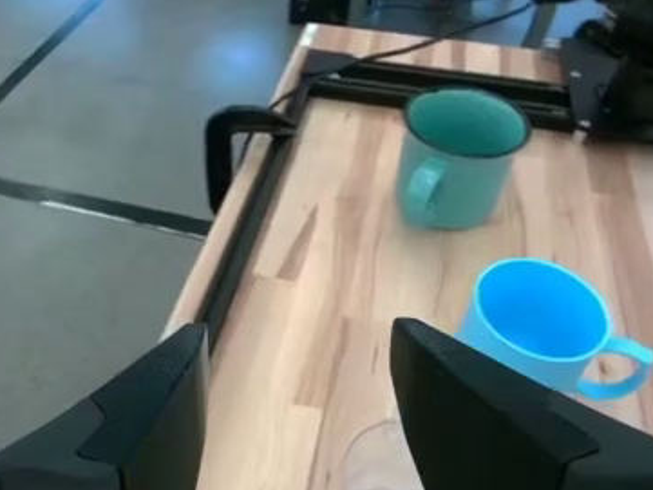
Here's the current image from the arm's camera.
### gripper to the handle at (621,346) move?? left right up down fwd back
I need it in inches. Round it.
right 9 inches, then down 5 inches, then forward 9 inches

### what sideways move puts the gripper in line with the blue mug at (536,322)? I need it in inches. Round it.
right 8 inches

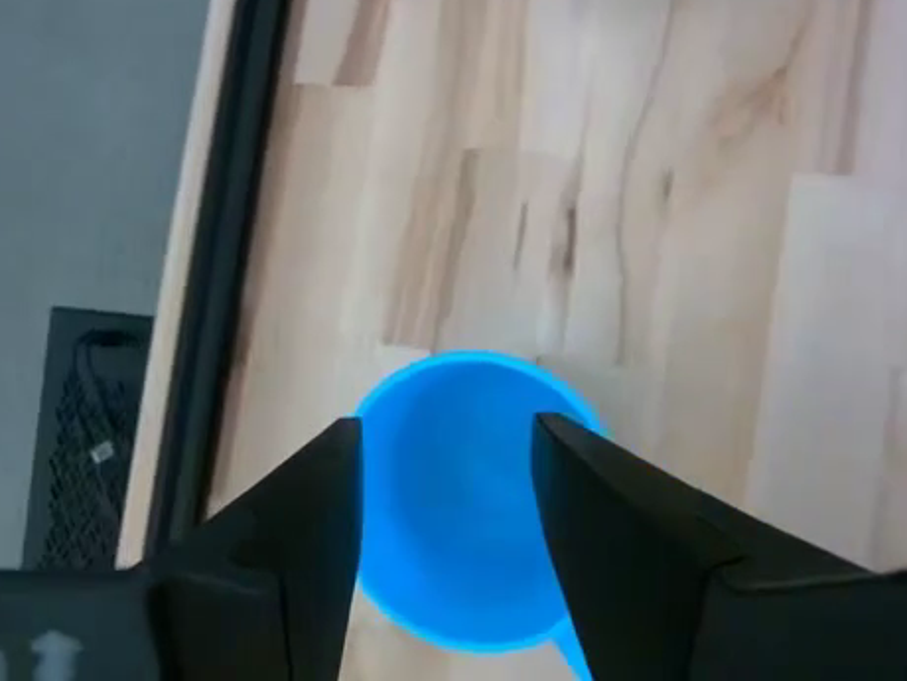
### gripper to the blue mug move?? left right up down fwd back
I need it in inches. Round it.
right 1 inch, then down 4 inches, then forward 3 inches

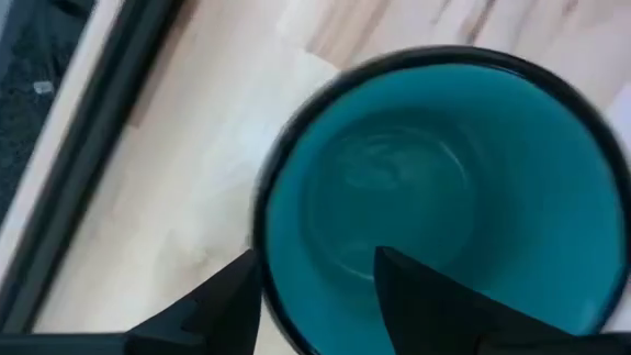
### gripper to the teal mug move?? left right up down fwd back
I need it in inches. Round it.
right 3 inches, then up 1 inch, then forward 3 inches

